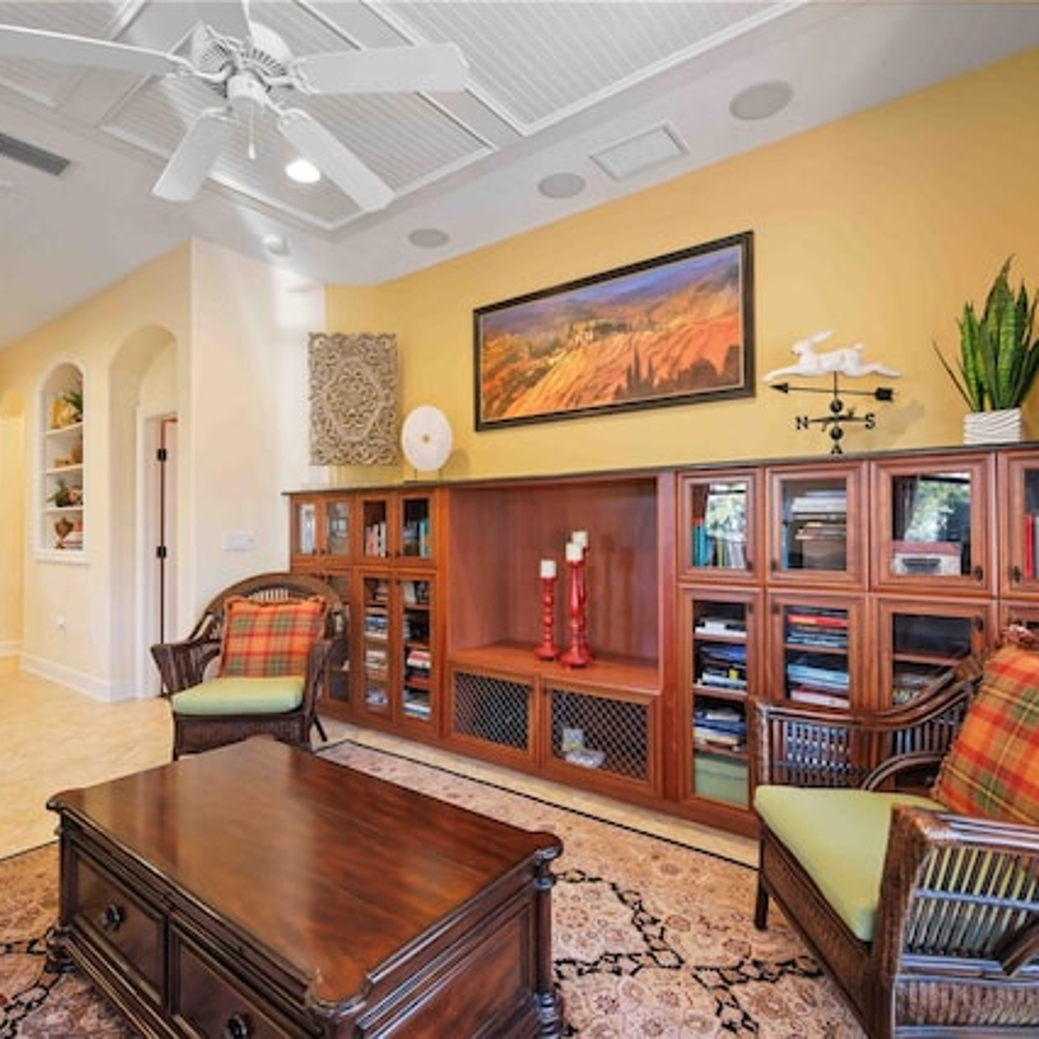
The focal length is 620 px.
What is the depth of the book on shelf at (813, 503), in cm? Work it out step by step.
Opposite edges: (787, 505), (847, 504)
Actual size ~ 22.5 cm
Apparent size = sqrt((847 - 787)**2 + (505 - 504)**2) = 60 px
Depth = focal length * actual size / apparent size = 620 * 22.5 / 60 = 232.5 cm
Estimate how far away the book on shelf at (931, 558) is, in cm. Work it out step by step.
Opposite edges: (890, 558), (963, 558)
Actual size ~ 24.7 cm
Apparent size = 963 - 890 = 73 px
Depth = focal length * actual size / apparent size = 620 * 24.7 / 73 = 209.8 cm
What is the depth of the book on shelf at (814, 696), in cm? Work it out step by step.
Opposite edges: (786, 691), (849, 697)
Actual size ~ 23.6 cm
Apparent size = sqrt((849 - 786)**2 + (697 - 691)**2) = 63 px
Depth = focal length * actual size / apparent size = 620 * 23.6 / 63 = 232.3 cm
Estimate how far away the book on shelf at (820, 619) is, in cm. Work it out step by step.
Opposite edges: (784, 617), (848, 620)
Actual size ~ 23.9 cm
Apparent size = sqrt((848 - 784)**2 + (620 - 617)**2) = 64 px
Depth = focal length * actual size / apparent size = 620 * 23.9 / 64 = 231.5 cm
